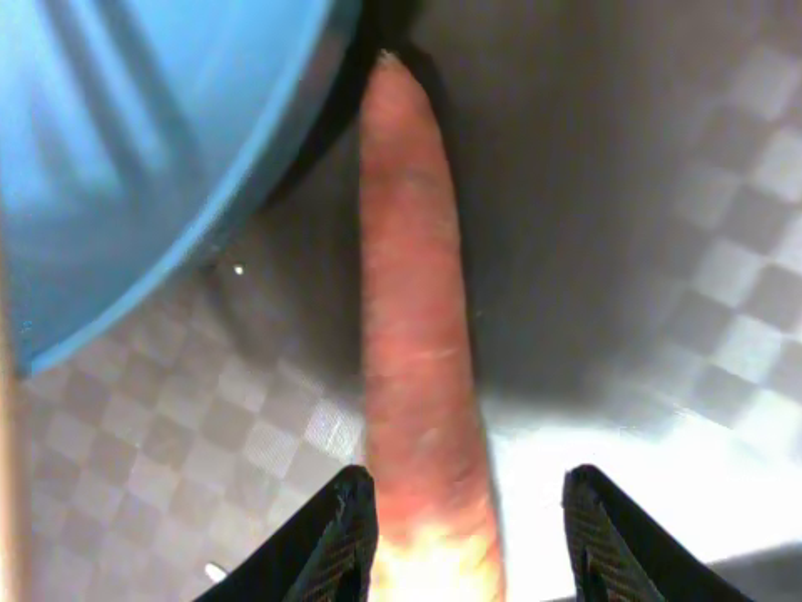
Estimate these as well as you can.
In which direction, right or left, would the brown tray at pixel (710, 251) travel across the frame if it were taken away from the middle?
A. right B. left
A
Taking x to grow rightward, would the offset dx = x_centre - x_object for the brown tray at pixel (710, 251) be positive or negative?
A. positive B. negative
B
